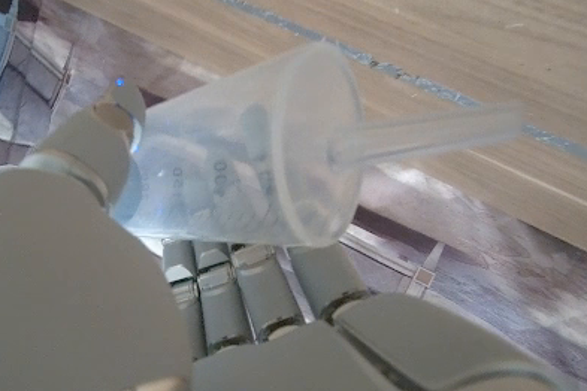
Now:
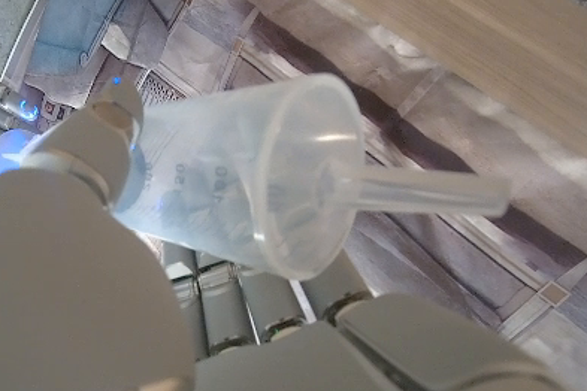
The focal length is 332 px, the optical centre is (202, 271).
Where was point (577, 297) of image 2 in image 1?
[440, 275]
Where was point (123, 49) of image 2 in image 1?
[5, 131]
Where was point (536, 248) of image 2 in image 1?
[402, 243]
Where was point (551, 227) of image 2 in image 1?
[407, 224]
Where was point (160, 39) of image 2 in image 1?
[44, 117]
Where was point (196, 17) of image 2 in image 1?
[76, 93]
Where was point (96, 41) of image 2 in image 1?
out of view
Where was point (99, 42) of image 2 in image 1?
out of view
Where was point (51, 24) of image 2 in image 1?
out of view
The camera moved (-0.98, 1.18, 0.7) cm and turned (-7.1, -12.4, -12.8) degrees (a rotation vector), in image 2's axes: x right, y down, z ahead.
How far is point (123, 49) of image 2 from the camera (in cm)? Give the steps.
Match in image 1: (5, 131)
Lens distortion: small, but non-square pixels can throw off triangulation
Depth ≈ 75.7 cm
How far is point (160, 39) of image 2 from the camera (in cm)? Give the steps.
Match in image 1: (44, 117)
Lens distortion: small, but non-square pixels can throw off triangulation
Depth ≈ 69.1 cm
